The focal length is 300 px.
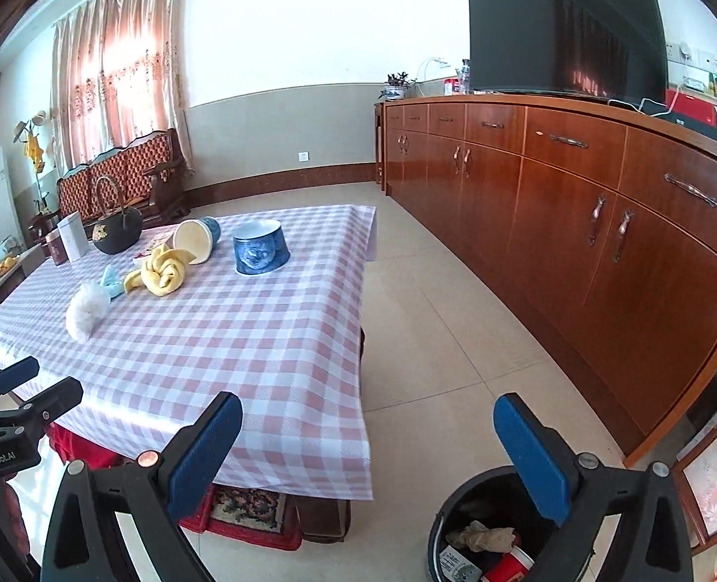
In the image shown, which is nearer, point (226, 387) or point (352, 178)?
point (226, 387)

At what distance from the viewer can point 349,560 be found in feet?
1.329

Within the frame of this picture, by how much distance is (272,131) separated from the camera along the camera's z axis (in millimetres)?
2361

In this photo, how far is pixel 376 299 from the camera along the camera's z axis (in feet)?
3.733

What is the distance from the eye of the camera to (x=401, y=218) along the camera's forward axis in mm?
1891

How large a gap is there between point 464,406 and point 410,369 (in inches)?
7.64

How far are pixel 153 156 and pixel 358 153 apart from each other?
1909mm

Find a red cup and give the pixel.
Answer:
(508, 570)

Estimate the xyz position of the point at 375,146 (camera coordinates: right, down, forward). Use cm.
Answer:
(15.2, -135.2, 259.2)

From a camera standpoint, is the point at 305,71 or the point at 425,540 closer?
the point at 425,540

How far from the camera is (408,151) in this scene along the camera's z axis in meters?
1.747

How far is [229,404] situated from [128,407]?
0.701 feet

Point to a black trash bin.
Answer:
(466, 513)

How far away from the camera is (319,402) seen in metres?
0.227

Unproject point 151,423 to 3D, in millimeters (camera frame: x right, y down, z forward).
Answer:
(-185, 113, 202)

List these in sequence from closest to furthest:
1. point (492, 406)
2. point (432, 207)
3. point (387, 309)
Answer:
point (492, 406) < point (387, 309) < point (432, 207)

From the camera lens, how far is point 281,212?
2.043 ft

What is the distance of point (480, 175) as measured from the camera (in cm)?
106.1

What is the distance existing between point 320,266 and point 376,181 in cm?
258.6
